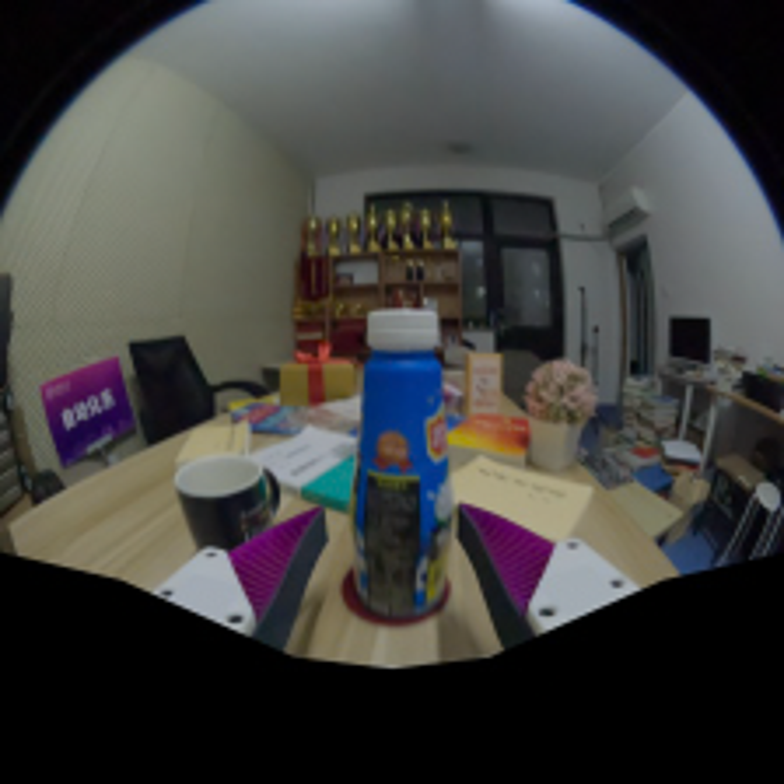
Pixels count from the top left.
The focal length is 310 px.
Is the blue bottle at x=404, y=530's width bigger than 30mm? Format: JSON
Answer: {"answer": true}
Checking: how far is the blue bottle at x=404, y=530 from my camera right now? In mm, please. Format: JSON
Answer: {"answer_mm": 155}
